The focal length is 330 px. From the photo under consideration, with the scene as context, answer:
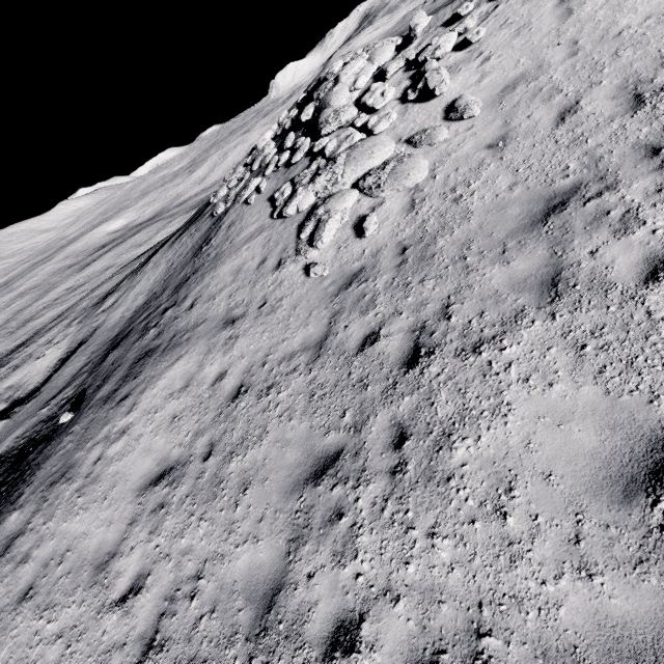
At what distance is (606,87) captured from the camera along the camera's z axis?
630 cm

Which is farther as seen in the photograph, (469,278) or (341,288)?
(341,288)

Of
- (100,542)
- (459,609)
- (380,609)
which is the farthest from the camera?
(100,542)

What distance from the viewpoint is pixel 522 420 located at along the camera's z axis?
4.04m

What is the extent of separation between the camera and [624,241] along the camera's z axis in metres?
4.60

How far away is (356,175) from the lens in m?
9.46

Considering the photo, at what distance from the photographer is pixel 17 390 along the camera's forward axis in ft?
71.4

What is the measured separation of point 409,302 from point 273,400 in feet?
10.8

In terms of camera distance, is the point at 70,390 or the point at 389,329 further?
the point at 70,390

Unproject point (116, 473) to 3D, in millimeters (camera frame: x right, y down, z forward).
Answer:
(-5132, 3376, 7914)

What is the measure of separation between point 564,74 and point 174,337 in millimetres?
12437

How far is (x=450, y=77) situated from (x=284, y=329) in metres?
8.64

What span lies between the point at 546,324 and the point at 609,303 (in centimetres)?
74

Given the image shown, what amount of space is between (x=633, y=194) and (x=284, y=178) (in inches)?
438

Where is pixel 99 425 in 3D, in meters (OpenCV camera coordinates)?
(-6.85, 2.76, 9.76)

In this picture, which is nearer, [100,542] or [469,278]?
[469,278]

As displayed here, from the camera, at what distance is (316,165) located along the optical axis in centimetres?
1127

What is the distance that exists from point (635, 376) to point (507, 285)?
2.04 metres

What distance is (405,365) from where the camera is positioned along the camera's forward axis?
5430 millimetres

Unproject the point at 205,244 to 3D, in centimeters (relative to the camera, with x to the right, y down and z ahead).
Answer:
(-577, -401, 1520)

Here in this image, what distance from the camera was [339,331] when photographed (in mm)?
6824

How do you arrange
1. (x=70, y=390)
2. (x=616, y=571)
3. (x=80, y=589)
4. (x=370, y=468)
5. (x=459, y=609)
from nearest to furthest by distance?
1. (x=616, y=571)
2. (x=459, y=609)
3. (x=370, y=468)
4. (x=80, y=589)
5. (x=70, y=390)

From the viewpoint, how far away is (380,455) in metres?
4.77
